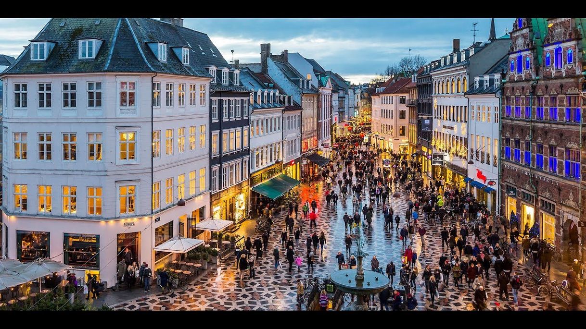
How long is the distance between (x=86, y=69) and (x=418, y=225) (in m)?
24.3

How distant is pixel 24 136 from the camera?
86.9ft

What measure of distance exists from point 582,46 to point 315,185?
115ft

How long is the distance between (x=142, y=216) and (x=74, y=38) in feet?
32.6

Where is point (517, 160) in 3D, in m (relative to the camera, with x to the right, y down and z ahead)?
(15.66, -0.27, 36.34)

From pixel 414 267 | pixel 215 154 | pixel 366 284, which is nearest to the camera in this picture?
pixel 366 284

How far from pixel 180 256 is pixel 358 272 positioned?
12.5 m

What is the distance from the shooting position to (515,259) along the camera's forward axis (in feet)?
93.6

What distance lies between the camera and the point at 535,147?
33031 millimetres

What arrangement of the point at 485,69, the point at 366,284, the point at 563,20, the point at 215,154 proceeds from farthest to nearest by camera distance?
1. the point at 485,69
2. the point at 215,154
3. the point at 563,20
4. the point at 366,284

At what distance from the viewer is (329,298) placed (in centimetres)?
2161

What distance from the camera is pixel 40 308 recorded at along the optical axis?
18.1 meters

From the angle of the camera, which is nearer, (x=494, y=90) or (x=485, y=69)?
(x=494, y=90)

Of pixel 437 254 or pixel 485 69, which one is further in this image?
pixel 485 69

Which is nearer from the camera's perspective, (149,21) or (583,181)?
(583,181)

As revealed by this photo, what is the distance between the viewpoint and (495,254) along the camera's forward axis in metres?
26.4

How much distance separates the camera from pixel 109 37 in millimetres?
26719

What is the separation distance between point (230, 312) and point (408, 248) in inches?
947

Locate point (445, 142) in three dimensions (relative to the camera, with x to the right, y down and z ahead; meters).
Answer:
(16.46, -2.34, 56.44)

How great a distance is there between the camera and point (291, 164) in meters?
56.2

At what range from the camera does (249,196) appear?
42.7 meters

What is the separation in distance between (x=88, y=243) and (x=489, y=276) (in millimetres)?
19615

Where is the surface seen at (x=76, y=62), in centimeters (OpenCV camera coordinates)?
(-1070, -503, 2577)
